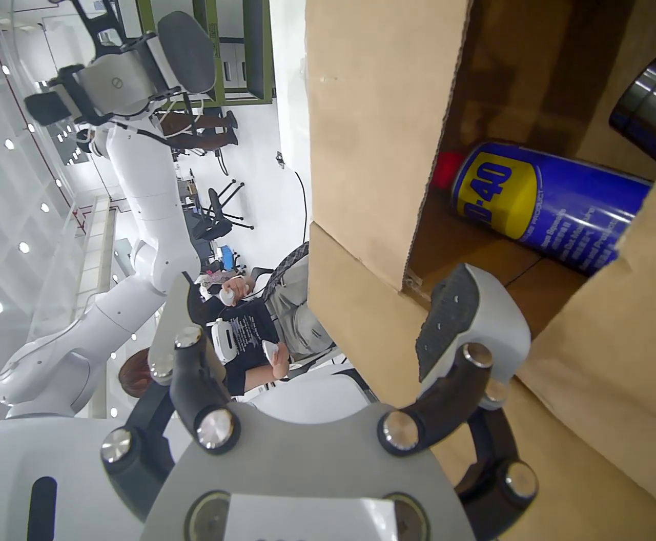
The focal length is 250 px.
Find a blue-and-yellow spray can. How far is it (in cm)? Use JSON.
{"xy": [544, 204], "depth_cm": 14.5}
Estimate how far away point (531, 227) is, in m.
0.16
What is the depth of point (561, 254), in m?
0.15
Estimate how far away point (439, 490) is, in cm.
4.9
